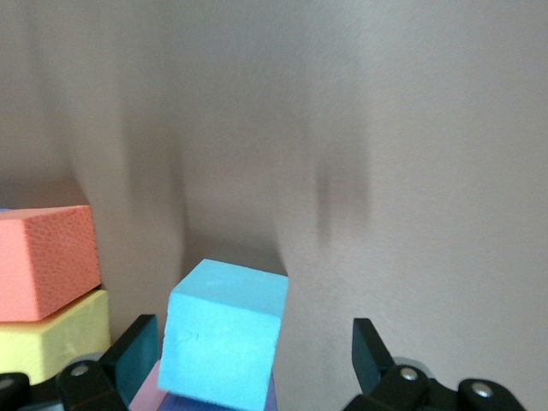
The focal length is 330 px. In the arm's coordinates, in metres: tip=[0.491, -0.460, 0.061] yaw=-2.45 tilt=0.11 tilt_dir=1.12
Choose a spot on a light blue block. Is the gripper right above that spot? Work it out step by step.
Light blue block: at (225, 308)
Going straight down, the gripper lands at: (255, 334)
Error right in the picture ≈ -0.012 m
Error up in the picture ≈ 0.017 m
Picture right, in the arm's axes = (cos(yaw), sin(yaw)) = (cos(-2.45), sin(-2.45)) = (-0.770, -0.638)
Picture up, in the arm's axes = (-sin(yaw), cos(yaw)) = (0.638, -0.770)
Move = error right × picture right + error up × picture up = -0.012 × (-0.770, -0.638) + 0.017 × (0.638, -0.770) = (0.020, -0.005) m
Goal = tip + move = (0.491, -0.460) + (0.020, -0.005) = (0.511, -0.465) m
Distance to move = √(0.020² + (-0.005)²) = 0.021 m
Lined up (within 0.02 m)? 0.021 ≥ 0.02, so no
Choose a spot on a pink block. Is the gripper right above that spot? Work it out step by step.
Pink block: at (149, 397)
Going straight down, the gripper lands at: (255, 334)
Error right in the picture ≈ -0.074 m
Error up in the picture ≈ -0.062 m
Picture right, in the arm's axes = (cos(yaw), sin(yaw)) = (cos(-2.45), sin(-2.45)) = (-0.770, -0.638)
Picture up, in the arm's axes = (-sin(yaw), cos(yaw)) = (0.638, -0.770)
Move = error right × picture right + error up × picture up = -0.074 × (-0.770, -0.638) + (-0.062) × (0.638, -0.770) = (0.017, 0.095) m
Goal = tip + move = (0.491, -0.460) + (0.017, 0.095) = (0.508, -0.365) m
Distance to move = √(0.017² + 0.095²) = 0.097 m
Lined up (within 0.02 m)? 0.097 ≥ 0.02, so no
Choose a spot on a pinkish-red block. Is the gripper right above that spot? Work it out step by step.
Pinkish-red block: at (48, 247)
Going straight down, the gripper lands at: (255, 334)
Error right in the picture ≈ -0.127 m
Error up in the picture ≈ 0.036 m
Picture right, in the arm's axes = (cos(yaw), sin(yaw)) = (cos(-2.45), sin(-2.45)) = (-0.770, -0.638)
Picture up, in the arm's axes = (-sin(yaw), cos(yaw)) = (0.638, -0.770)
Move = error right × picture right + error up × picture up = -0.127 × (-0.770, -0.638) + 0.036 × (0.638, -0.770) = (0.121, 0.053) m
Goal = tip + move = (0.491, -0.460) + (0.121, 0.053) = (0.612, -0.407) m
Distance to move = √(0.121² + 0.053²) = 0.132 m
Lined up (within 0.02 m)? 0.132 ≥ 0.02, so no
